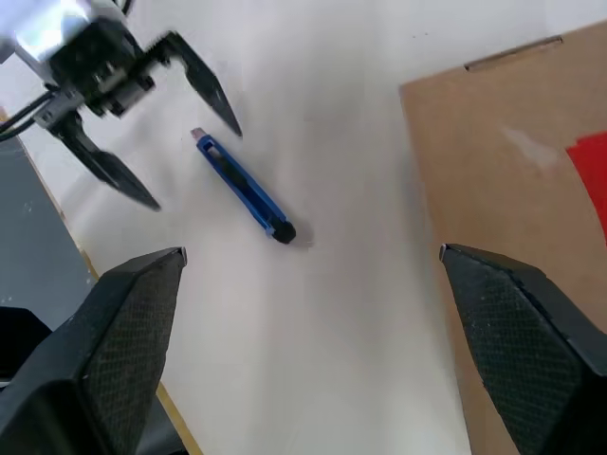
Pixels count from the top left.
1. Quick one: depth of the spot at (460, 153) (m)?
The range from the camera to the spot at (460, 153) is 0.14 meters.
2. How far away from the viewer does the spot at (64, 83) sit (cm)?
Along the camera's viewing axis, the spot at (64, 83) is 19 centimeters out.
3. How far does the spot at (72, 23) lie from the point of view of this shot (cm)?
The distance from the camera to the spot at (72, 23) is 17 centimeters.
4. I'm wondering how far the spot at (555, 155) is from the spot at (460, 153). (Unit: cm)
Straight-line distance, the spot at (460, 153) to the spot at (555, 155): 3 centimeters.
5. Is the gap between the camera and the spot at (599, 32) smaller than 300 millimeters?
Yes.
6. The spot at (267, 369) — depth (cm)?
The range from the camera to the spot at (267, 369) is 20 centimeters.
